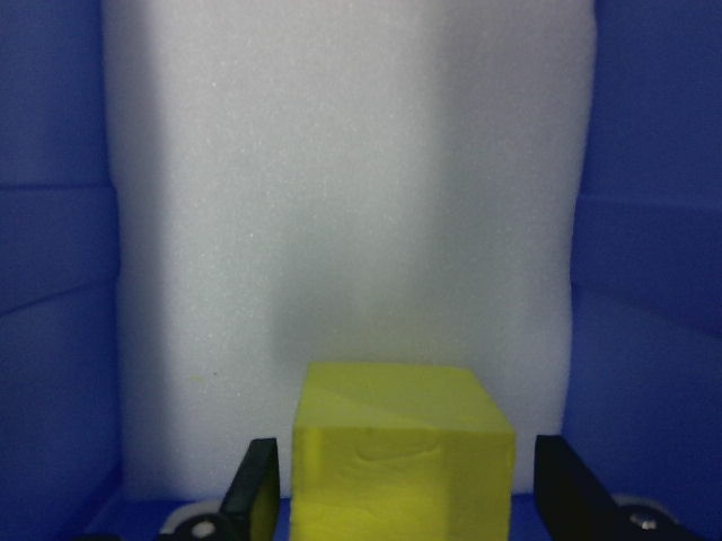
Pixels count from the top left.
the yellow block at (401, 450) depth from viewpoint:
6 inches
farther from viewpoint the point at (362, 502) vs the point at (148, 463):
the point at (148, 463)
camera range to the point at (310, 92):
7 inches
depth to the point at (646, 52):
6 inches
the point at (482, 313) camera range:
8 inches
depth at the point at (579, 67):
7 inches
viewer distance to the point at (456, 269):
8 inches
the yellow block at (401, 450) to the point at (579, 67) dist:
6 inches
